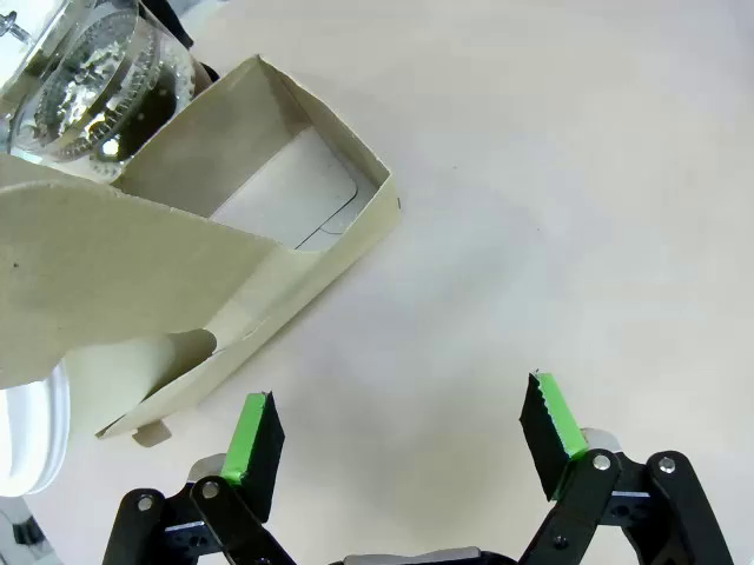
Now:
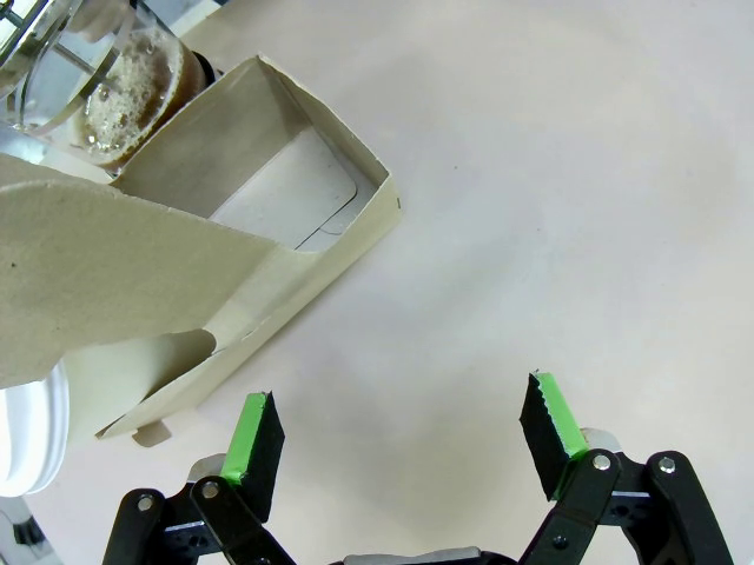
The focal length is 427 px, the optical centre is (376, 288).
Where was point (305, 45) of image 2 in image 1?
[306, 45]
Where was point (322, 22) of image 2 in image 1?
[322, 23]
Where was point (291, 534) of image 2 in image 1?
[290, 535]
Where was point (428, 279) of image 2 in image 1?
[428, 279]
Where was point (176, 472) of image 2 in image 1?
[176, 472]
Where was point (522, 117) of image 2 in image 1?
[522, 117]
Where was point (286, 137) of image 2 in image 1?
[287, 137]
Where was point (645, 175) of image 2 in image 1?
[645, 175]
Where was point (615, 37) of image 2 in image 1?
[615, 37]
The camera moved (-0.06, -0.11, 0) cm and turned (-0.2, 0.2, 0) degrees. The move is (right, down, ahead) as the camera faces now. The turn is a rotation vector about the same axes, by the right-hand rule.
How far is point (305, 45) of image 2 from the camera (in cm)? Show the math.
In image 1: (306, 45)
Lens distortion: too large to triangulate
Depth by eye ~ 25.8 cm
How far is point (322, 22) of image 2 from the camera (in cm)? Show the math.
In image 1: (322, 23)
Lens distortion: too large to triangulate
Depth by eye ~ 25.8 cm
